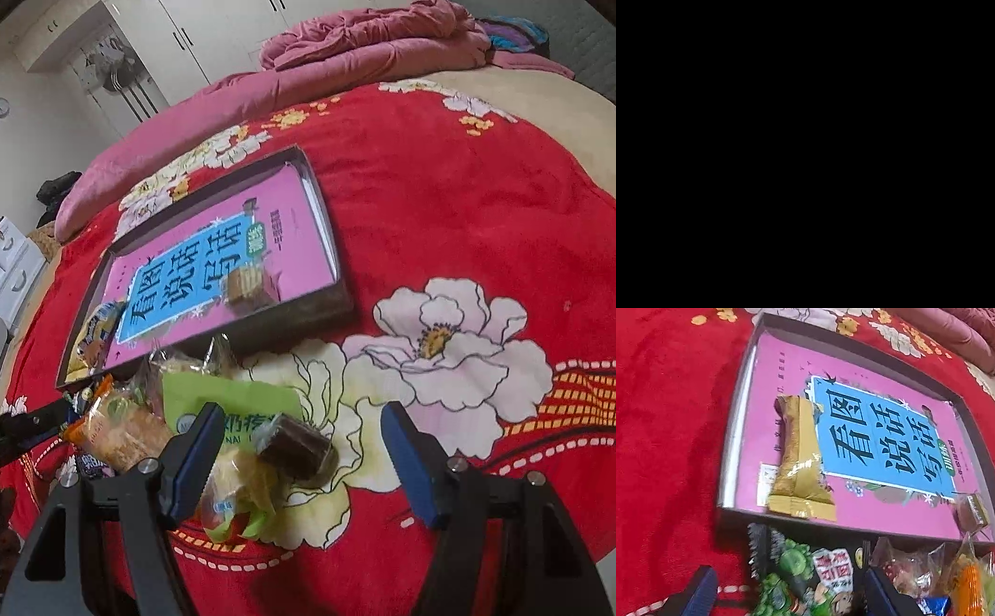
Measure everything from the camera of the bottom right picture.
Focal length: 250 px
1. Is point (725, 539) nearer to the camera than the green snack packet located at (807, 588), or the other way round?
the green snack packet located at (807, 588)
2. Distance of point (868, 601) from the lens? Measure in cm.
~9.5 cm
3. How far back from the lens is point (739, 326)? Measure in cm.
~25.4 cm
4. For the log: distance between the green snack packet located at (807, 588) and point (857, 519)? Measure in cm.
~8.3 cm
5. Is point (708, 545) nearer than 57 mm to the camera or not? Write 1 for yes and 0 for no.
0
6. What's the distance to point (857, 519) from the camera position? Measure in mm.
~176 mm
